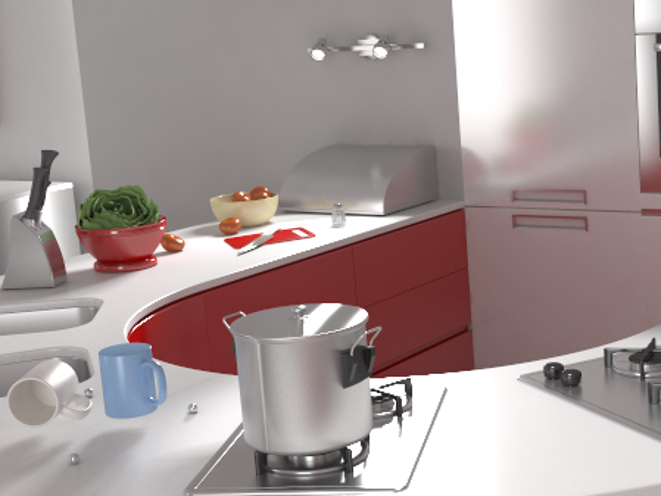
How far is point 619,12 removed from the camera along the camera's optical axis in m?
3.64

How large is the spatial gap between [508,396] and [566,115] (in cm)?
191

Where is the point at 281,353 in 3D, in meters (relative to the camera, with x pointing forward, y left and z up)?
(1.72, 0.06, -0.14)

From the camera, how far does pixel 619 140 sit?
3715 mm

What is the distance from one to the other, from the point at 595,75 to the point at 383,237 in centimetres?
77

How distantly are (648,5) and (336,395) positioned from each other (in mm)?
2225

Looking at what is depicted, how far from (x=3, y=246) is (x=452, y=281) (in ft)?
6.30

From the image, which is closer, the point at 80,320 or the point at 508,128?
the point at 80,320

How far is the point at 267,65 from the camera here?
4449 mm

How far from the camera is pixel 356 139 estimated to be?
4.28 metres

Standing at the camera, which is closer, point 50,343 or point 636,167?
point 50,343

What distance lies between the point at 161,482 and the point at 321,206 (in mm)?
2263

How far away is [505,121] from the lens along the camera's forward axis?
3930 millimetres

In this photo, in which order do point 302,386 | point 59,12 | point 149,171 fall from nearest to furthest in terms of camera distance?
point 302,386, point 149,171, point 59,12

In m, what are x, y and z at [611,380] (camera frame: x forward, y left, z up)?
(2.06, -0.45, -0.21)

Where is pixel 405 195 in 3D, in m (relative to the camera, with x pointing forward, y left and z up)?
(3.97, -0.23, 0.16)

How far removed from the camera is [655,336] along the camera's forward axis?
2.32m

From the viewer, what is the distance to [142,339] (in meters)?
2.90

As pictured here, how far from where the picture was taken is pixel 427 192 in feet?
13.4

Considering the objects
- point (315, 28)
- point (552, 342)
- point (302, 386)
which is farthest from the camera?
point (315, 28)

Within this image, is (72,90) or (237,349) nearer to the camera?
(237,349)

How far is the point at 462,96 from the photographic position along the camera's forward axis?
13.1ft

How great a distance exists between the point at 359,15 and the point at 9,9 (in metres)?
1.91
